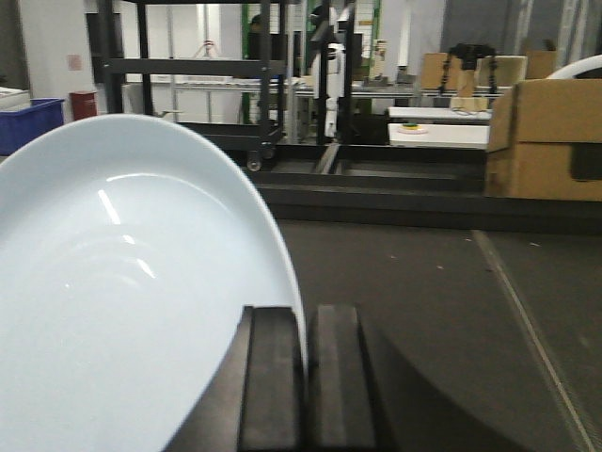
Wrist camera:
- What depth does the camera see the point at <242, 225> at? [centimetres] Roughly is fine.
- 17 centimetres.
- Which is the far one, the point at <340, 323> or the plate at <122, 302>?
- The plate at <122, 302>.
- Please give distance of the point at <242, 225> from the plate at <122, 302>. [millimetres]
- 54 millimetres.
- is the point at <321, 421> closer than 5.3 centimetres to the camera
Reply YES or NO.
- NO.
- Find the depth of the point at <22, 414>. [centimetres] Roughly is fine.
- 17 centimetres.
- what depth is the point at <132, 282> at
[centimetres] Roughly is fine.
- 18 centimetres.
